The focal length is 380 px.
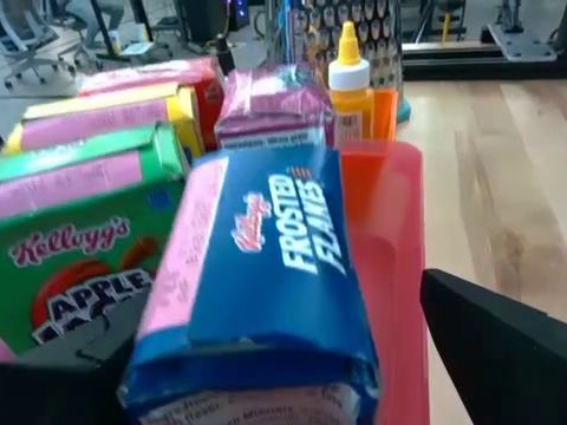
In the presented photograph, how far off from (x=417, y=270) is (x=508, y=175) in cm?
19.3

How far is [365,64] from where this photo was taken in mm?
255

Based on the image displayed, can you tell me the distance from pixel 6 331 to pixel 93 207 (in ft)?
0.176

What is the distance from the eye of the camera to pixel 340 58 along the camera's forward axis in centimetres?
25.6

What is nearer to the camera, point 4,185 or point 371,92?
point 4,185

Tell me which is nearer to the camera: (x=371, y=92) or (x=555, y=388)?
(x=555, y=388)

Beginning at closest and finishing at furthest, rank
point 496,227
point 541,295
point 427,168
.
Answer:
point 541,295
point 496,227
point 427,168

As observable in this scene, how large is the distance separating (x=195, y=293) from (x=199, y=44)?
14.925 ft

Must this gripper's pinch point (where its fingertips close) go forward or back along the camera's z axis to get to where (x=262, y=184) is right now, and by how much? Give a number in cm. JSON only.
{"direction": "back", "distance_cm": 2.6}

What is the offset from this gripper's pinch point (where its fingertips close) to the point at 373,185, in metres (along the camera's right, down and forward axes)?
(0.047, -0.036, 0.127)

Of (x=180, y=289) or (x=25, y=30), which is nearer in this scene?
(x=180, y=289)

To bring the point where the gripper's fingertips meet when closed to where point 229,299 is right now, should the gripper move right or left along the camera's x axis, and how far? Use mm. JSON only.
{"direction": "left", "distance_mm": 17}

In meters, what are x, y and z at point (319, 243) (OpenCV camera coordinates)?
(0.007, 0.006, 0.071)

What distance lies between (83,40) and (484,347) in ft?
15.840

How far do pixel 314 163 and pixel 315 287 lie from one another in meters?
0.038

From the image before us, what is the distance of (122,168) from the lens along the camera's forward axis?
0.110 meters

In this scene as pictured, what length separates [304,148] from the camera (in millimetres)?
98

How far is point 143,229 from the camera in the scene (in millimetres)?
111

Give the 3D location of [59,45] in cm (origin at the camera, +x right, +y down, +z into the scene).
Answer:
(-237.0, -176.8, 399.4)

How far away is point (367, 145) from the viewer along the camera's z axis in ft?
0.775

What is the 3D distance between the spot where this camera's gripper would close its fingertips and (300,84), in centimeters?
8.0

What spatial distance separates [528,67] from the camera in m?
0.448

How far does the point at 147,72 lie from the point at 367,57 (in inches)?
9.35

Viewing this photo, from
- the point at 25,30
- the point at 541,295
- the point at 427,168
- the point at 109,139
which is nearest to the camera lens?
the point at 109,139

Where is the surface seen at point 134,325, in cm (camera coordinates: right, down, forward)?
(-2.8, 2.1, 7.0)

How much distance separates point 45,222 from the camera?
0.338 feet

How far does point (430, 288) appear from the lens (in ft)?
0.336
